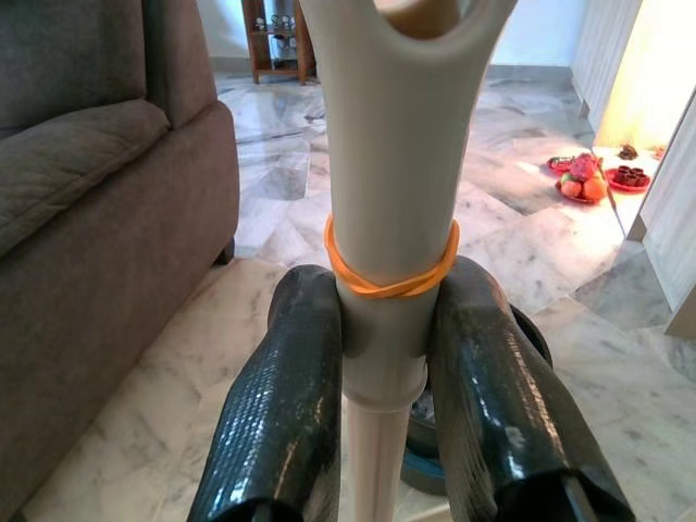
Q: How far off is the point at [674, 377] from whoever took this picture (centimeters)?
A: 94.4 cm.
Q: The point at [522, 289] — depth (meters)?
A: 1.173 m.
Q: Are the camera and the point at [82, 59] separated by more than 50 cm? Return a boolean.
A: True
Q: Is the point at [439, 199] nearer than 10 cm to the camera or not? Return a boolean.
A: True
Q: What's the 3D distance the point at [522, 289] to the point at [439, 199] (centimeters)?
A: 119.5 cm.
